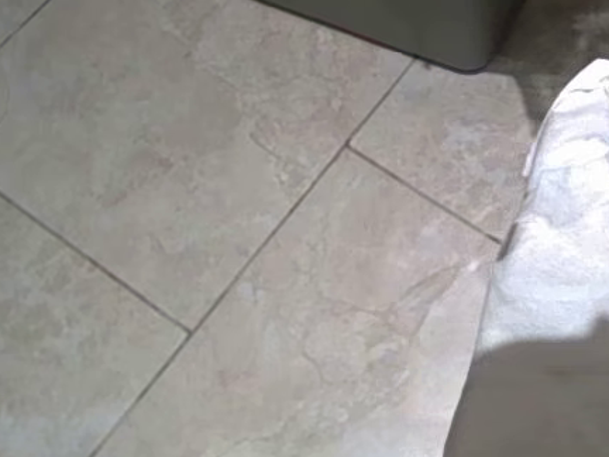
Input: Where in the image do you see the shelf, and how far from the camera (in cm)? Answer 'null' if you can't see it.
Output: null
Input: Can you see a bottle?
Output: no
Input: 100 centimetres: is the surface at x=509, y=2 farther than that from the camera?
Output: no
